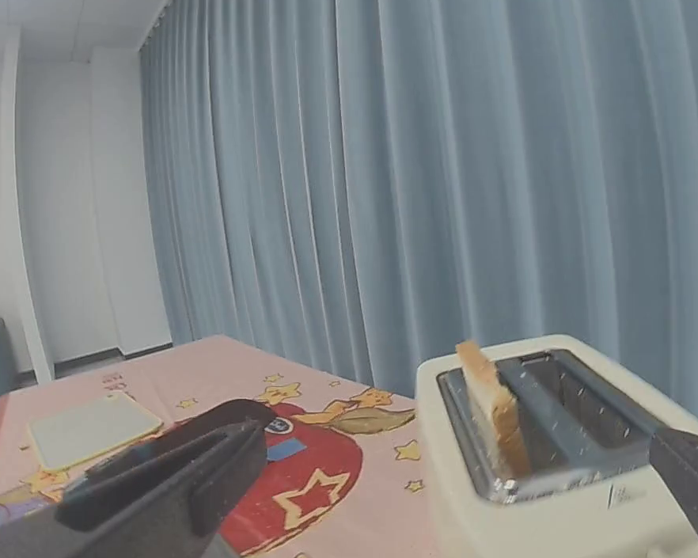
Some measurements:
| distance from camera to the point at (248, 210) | 2.1m |
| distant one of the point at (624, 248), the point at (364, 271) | the point at (364, 271) |
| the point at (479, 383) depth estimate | 0.2m |
